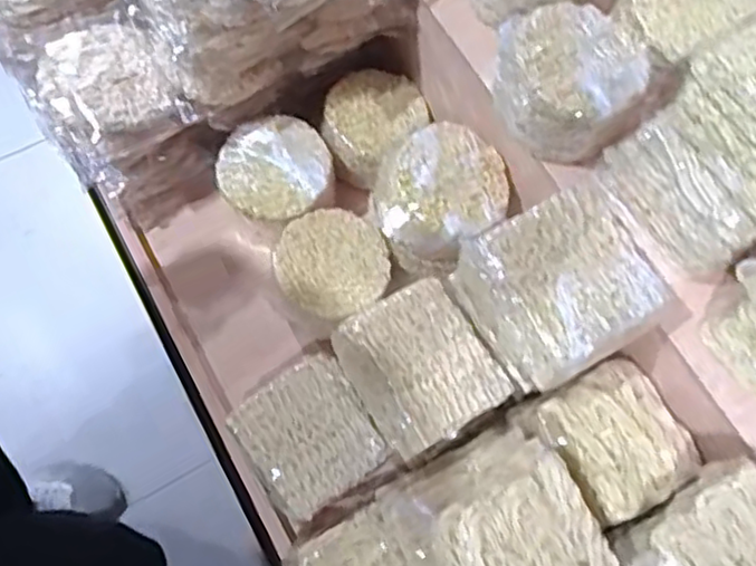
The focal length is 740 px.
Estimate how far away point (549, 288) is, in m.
0.55
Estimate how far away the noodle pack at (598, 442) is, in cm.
62.0
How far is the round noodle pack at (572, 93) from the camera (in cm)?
63.2
